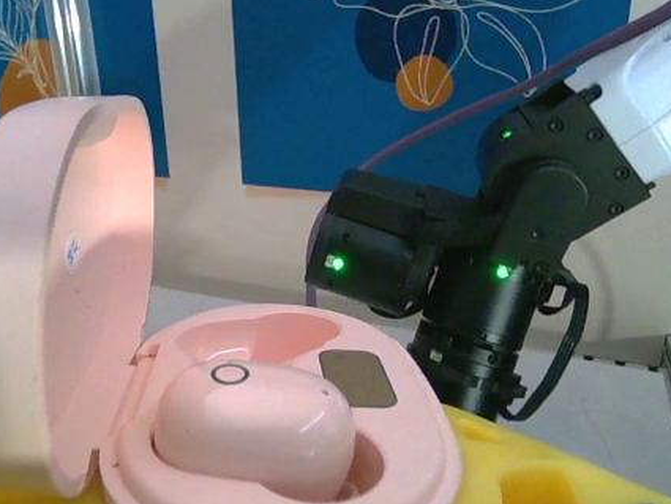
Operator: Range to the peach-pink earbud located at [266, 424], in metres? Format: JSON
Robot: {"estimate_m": 0.062}
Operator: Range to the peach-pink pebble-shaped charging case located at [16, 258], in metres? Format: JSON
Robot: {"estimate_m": 0.048}
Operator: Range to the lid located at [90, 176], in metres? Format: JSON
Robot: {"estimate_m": 0.075}
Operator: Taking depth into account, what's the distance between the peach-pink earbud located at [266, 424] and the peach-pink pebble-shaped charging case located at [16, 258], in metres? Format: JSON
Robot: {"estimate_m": 0.029}
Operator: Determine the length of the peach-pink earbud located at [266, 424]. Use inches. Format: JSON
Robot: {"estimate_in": 0.8}
